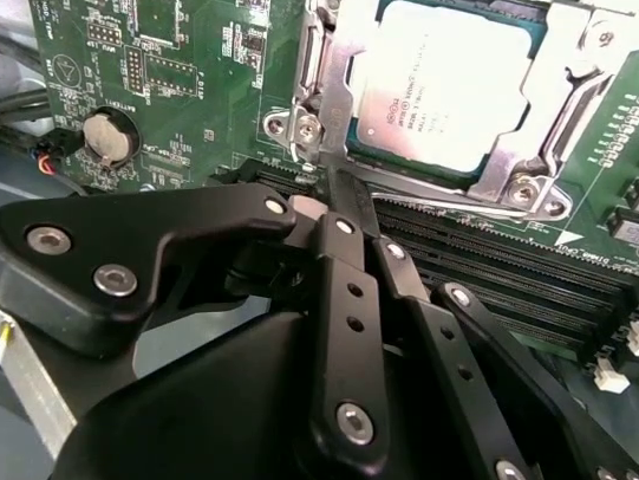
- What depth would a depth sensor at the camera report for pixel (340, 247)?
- 4.3 inches
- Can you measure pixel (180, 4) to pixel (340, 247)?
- 3.8 inches
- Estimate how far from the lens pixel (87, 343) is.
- 2.7 inches
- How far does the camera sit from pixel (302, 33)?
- 5.3 inches
